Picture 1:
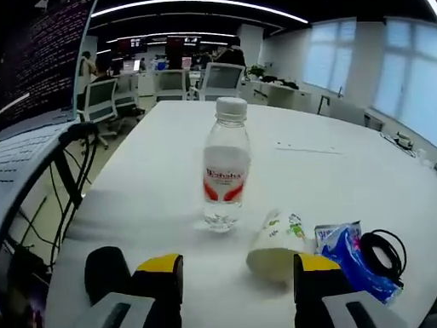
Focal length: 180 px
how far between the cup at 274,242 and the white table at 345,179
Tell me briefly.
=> Looks like 36.5 cm.
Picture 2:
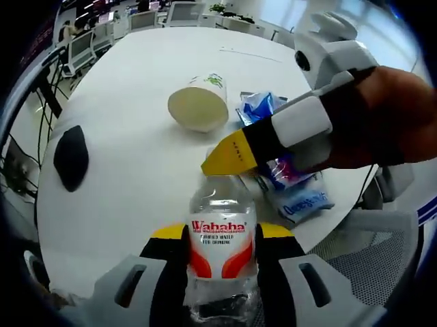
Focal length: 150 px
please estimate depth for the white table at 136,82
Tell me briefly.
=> Close to 22.3 cm.
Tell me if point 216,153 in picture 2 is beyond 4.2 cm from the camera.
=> Yes.
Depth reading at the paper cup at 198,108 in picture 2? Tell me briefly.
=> Close to 15.6 cm.
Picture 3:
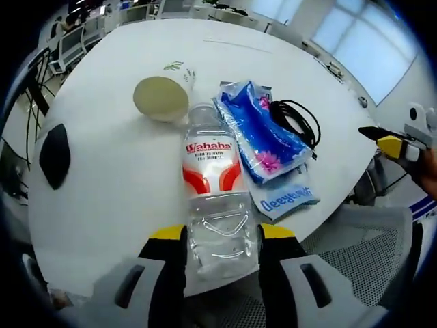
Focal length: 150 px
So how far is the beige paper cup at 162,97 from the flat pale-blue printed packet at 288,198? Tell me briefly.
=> ~18.0 cm
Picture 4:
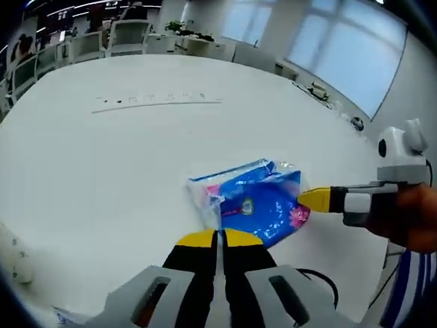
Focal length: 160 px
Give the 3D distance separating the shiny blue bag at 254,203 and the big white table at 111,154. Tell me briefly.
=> Looks like 19.2 cm.
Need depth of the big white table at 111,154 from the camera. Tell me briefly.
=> About 17.9 cm.
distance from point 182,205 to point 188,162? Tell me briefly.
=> Estimated: 6.7 cm.
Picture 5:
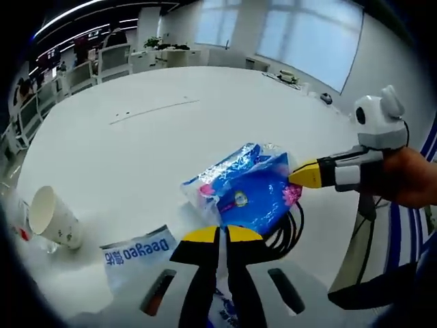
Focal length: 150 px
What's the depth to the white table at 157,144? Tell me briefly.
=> Depth: 26.8 cm.
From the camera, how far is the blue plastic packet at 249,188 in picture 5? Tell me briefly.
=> Close to 17.0 cm.
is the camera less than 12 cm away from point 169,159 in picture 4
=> No.
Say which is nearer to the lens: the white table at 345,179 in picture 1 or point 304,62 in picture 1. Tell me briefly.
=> The white table at 345,179 in picture 1.
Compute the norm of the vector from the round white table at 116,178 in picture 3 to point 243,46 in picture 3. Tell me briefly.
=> Approximately 56.5 cm.
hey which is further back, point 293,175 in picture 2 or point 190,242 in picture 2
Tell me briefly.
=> My answer is point 293,175 in picture 2.
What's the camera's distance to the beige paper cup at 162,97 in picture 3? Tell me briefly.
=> It's 13.9 cm away.
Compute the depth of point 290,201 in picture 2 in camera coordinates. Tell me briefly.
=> 15.3 cm.
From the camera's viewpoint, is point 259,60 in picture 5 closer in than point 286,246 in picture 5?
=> No.
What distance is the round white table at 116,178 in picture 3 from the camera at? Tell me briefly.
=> Depth: 12.8 cm.
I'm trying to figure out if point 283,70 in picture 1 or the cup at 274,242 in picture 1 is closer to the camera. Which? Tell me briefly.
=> That's the cup at 274,242 in picture 1.
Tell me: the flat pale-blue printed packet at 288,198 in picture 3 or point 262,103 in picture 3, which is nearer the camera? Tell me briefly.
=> The closer one is the flat pale-blue printed packet at 288,198 in picture 3.
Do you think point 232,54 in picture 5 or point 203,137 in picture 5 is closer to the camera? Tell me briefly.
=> The closer one is point 203,137 in picture 5.
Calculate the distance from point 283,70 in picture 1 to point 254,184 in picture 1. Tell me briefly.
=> Approximately 554.5 cm.
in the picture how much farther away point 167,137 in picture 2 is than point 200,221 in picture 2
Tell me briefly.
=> Point 167,137 in picture 2 is farther by 8.5 cm.
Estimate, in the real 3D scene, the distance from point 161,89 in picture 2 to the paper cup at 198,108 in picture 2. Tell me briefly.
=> roughly 12.7 cm
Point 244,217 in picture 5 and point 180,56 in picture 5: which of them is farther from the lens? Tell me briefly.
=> That would be point 180,56 in picture 5.
